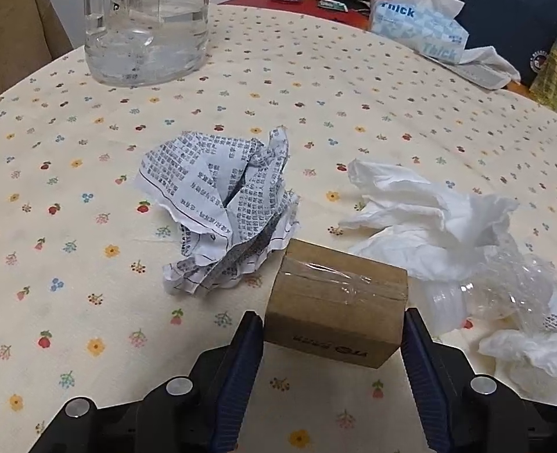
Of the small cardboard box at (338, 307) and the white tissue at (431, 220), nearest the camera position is the small cardboard box.
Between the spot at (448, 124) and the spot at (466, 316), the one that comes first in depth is the spot at (466, 316).
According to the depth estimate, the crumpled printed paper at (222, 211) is 0.132 m from the camera.
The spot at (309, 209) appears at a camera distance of 0.200 m.
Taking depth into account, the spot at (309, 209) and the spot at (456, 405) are 0.143 m apart.
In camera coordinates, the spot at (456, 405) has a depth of 0.068 m.
